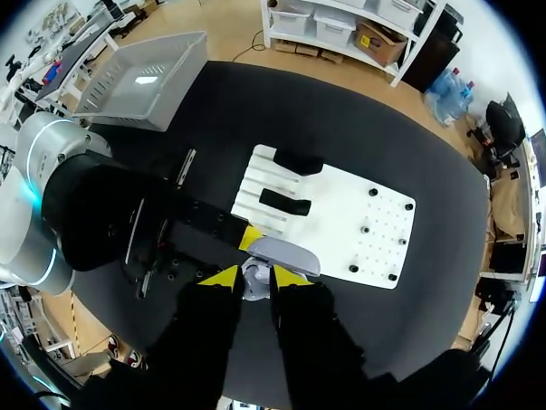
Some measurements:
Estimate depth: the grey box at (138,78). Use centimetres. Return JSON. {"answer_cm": 33.0}
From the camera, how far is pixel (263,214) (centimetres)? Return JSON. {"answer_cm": 27.2}
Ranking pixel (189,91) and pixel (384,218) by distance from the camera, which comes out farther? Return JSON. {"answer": "pixel (189,91)"}
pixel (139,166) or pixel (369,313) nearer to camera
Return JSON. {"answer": "pixel (369,313)"}
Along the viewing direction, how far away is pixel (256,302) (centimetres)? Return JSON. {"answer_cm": 25.9}
